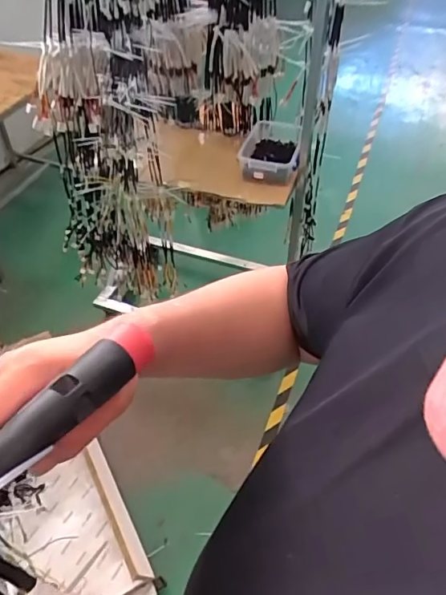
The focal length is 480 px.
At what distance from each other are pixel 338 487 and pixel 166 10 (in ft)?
5.118

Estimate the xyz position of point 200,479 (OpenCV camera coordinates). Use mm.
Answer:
(-76, 605, 1586)

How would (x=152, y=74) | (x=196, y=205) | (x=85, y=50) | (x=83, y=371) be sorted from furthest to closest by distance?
(x=196, y=205) → (x=152, y=74) → (x=85, y=50) → (x=83, y=371)

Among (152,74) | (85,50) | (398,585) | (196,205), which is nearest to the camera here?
(398,585)

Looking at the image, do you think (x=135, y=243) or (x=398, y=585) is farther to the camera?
(x=135, y=243)

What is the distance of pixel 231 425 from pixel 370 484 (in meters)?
1.407

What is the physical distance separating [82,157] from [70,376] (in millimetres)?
1331

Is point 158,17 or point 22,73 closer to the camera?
point 158,17

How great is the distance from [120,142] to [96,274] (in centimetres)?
49.7

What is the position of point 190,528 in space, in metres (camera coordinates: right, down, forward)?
(-0.101, 0.718, 1.483)

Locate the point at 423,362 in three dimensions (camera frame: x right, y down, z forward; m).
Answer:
(0.109, 0.035, 0.259)

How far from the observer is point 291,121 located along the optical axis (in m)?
1.573

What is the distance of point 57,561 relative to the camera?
1299mm

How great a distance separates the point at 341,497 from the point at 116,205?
1367mm

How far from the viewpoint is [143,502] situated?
145.4 centimetres

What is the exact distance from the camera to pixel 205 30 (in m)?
1.460

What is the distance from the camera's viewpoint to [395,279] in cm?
31.8

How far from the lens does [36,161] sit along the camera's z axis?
8.735ft

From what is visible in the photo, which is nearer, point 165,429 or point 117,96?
point 117,96

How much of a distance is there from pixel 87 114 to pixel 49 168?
1.258 metres

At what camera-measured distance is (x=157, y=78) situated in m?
1.583

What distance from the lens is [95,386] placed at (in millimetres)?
284

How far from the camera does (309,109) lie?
1.420 m
